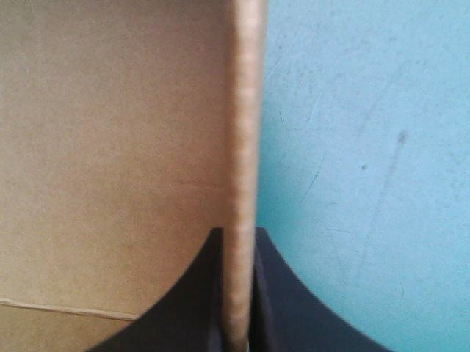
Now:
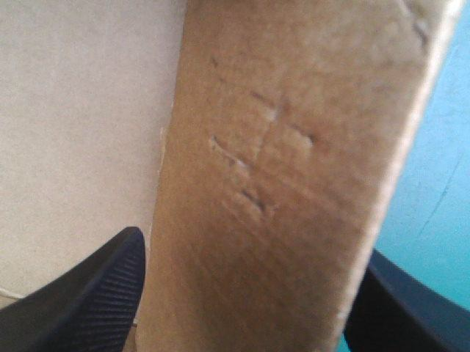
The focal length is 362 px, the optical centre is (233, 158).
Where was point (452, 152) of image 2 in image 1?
[321, 150]
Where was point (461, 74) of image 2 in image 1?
[325, 107]
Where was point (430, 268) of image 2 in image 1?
[309, 222]
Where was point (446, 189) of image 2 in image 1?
[318, 172]
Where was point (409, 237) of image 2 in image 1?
[297, 200]
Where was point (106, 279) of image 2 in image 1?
on the gripper
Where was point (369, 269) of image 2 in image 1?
on the gripper
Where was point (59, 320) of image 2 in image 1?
on the gripper
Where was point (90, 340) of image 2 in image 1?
on the gripper
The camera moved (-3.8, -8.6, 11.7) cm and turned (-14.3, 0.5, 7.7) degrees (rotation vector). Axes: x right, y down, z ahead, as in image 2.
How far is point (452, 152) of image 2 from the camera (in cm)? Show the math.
Same point in image 1: (321, 150)
Lens distortion: small
Corrected for the turn = (321, 150) rotated by (14.3, -0.5, -7.7) degrees = (313, 45)
Disparity in x = 313 − 452 = -139 px
Pixels from centre = 313 − 233 = 80 px
Depth = (focal length × move right − pixels from centre × move ahead) / disparity = (362 × (-3.8) − 80 × 11.7) / (-139) = (-1375.6 − 936) / (-139) = -2311.6 / (-139) = 16.6 cm
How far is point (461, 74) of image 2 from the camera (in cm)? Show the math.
Same point in image 1: (325, 107)
Lens distortion: small
Corrected for the turn = (325, 107) rotated by (14.3, -0.5, -7.7) degrees = (314, -3)
Disparity in x = 314 − 461 = -147 px
Pixels from centre = 314 − 233 = 81 px
Depth = (focal length × move right − pixels from centre × move ahead) / disparity = (362 × (-3.8) − 81 × 11.7) / (-147) = (-1375.6 − 947.7) / (-147) = -2323.3 / (-147) = 15.8 cm
